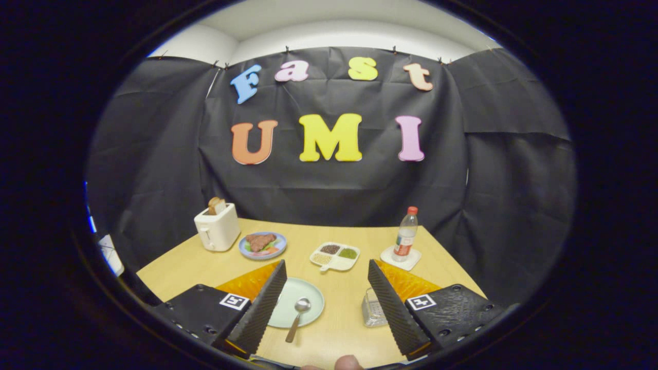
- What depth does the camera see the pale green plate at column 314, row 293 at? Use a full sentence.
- The z-distance from the camera to the pale green plate at column 314, row 293 is 34.3 centimeters.
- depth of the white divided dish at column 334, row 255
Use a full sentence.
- From the lens, the white divided dish at column 334, row 255 is about 54.6 centimeters away.
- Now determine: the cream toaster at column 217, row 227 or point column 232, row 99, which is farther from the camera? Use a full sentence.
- Between the cream toaster at column 217, row 227 and point column 232, row 99, the more distant from the lens is point column 232, row 99.
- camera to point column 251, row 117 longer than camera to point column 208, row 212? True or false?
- true
